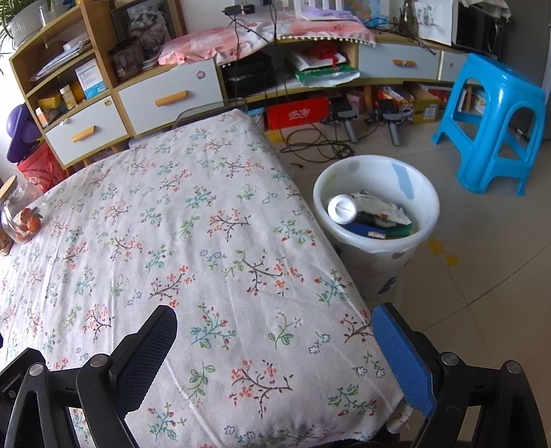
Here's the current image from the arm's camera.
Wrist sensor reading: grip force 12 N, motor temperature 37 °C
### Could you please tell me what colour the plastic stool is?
The plastic stool is blue.

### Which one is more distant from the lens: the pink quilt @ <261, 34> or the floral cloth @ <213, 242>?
The pink quilt.

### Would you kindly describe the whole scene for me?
This is an indoor room with a long surface covered in a patterned cloth, and an open bin with some rubbish in it stands beside it on a tiled floor. Behind them are shelves, drawers and a counter with various items and dangling cables, and a stool stands to the right. Two dark gripper fingers reach in from the bottom of the view.

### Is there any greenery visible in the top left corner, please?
Yes, there is.

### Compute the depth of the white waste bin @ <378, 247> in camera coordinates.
About 0.28 meters.

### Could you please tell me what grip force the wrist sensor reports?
The reported grip force is 12 N.

